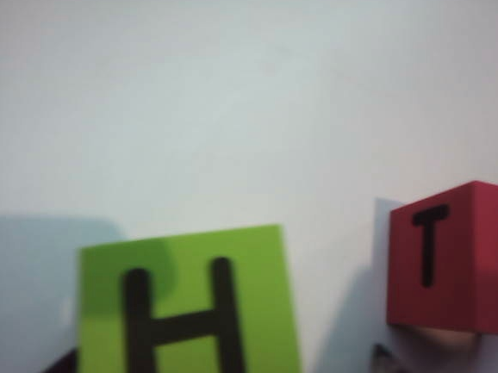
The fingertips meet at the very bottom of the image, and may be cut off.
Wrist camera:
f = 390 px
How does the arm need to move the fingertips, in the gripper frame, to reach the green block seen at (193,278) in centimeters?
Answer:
left 1.0 centimetres, up 1.5 centimetres, forward 1.1 centimetres
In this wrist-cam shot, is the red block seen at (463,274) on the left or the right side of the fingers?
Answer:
right
